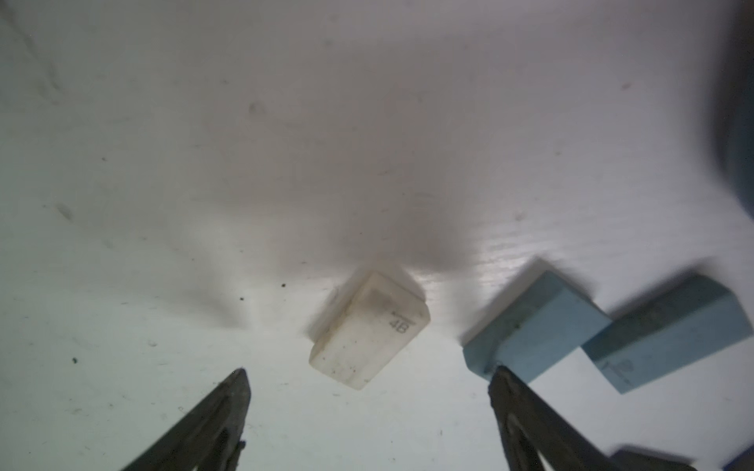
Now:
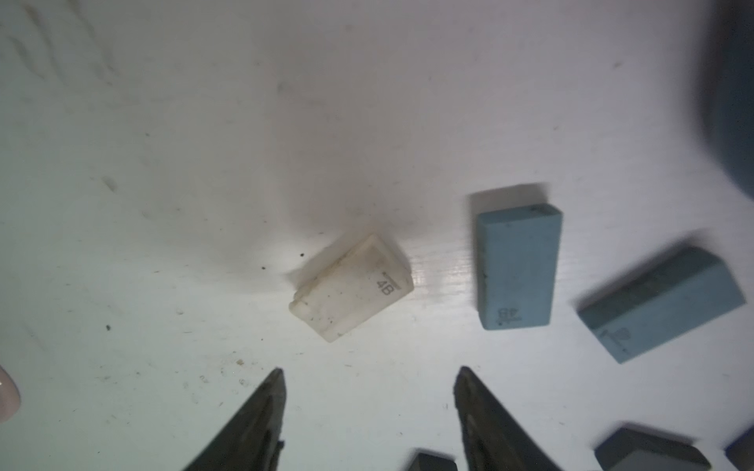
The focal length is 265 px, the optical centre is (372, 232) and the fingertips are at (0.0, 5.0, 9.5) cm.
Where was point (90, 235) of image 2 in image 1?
[46, 265]
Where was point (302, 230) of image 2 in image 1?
[289, 265]
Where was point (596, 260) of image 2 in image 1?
[599, 290]
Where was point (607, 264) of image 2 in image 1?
[610, 293]
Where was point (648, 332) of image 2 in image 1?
[652, 363]
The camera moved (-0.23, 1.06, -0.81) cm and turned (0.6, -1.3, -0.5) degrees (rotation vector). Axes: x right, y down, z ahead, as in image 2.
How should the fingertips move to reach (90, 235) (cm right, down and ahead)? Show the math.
In image 1: (46, 265)
Lens distortion: small
With the camera's turn undone = (46, 265) rotated by (-0.6, 1.3, 0.5) degrees = (60, 264)
Parallax in x = 60 - 90 = -30 px
Pixels from centre = 60 - 372 = -312 px
Depth = (focal length * move right - pixels from centre * move ahead) / parallax = (265 * (-0.23) - (-312) * (-0.81)) / (-30) = (-60.95 - 252.72) / (-30) = -313.67 / (-30) = 10.5 cm
Right of the camera = (x - centre x) * depth / focal length = (90 - 372) * 10.5 / 265 = -11.2 cm
Down from the camera = (y - centre y) * depth / focal length = (235 - 232) * 10.5 / 265 = 0.1 cm
From the fingertips = (right, down, depth) - fingertips = (-11.2, 0.1, 10.5) - (0.0, 5.0, 9.5) = (-11.2, -4.9, 1.0) cm
Between the fingers? no
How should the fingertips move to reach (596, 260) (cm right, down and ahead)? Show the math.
In image 1: (599, 290)
Lens distortion: small
With the camera's turn undone = (599, 290) rotated by (-0.6, 1.3, 0.5) degrees = (610, 296)
Parallax in y = 296 - 260 = 36 px
Pixels from centre = 296 - 232 = 64 px
Depth = (focal length * move down - pixels from centre * move ahead) / parallax = (265 * 1.06 - 64 * (-0.81)) / 36 = (280.9 - (-51.84)) / 36 = 332.74 / 36 = 9.2 cm
Right of the camera = (x - centre x) * depth / focal length = (596 - 372) * 9.2 / 265 = 7.8 cm
Down from the camera = (y - centre y) * depth / focal length = (260 - 232) * 9.2 / 265 = 1.0 cm
From the fingertips = (right, down, depth) - fingertips = (7.8, 1.0, 9.2) - (0.0, 5.0, 9.5) = (7.8, -4.0, -0.3) cm
Between the fingers? no
